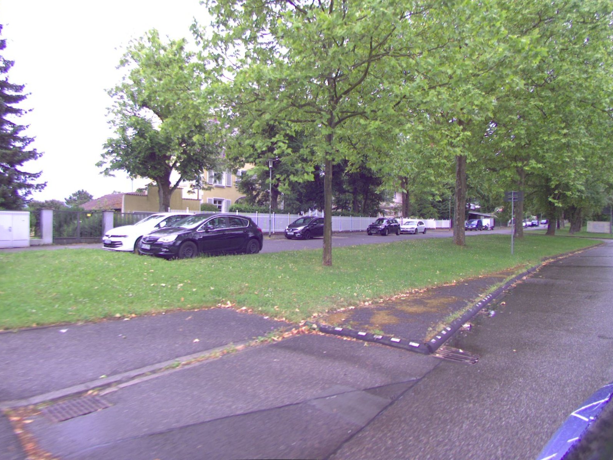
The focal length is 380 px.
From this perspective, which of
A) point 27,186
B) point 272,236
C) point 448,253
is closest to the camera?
point 448,253

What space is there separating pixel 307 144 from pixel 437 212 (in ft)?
164

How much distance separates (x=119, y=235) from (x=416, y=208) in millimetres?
59617

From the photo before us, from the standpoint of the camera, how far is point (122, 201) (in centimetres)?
2492

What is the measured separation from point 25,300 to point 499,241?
26.4 m

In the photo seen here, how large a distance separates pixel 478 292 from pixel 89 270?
28.3ft

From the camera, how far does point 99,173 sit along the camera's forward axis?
21.9m

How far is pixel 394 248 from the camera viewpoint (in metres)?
16.6

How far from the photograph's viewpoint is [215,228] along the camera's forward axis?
39.2 feet

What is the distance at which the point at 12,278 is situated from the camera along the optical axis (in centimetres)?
742

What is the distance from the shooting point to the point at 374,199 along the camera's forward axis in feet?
155

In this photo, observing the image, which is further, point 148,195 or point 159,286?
point 148,195

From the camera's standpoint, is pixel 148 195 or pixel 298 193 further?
pixel 298 193

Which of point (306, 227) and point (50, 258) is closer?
point (50, 258)

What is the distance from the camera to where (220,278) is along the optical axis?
844cm

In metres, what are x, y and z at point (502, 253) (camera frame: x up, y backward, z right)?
(-0.99, -17.74, 8.70)

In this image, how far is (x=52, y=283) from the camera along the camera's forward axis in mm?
7012

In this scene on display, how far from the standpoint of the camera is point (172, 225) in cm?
1235

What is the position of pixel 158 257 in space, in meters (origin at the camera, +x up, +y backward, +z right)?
(-0.72, -10.23, -4.10)

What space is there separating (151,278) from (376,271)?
18.6 ft

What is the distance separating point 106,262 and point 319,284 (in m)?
5.46

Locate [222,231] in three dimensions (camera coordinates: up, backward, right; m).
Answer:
(-0.04, -12.10, -2.73)

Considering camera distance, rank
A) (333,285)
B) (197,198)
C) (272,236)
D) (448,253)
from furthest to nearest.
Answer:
1. (197,198)
2. (272,236)
3. (448,253)
4. (333,285)
